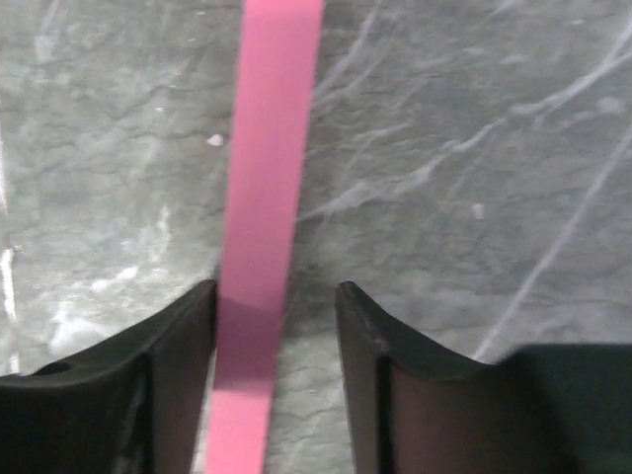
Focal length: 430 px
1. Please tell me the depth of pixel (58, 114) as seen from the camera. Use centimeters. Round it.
13 cm
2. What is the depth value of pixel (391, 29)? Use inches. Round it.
5 in
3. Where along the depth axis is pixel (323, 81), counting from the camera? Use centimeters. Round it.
14 cm
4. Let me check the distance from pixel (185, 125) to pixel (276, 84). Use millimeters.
36 mm
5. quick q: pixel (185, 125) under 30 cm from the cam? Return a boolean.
true
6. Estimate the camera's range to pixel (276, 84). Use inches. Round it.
5 in
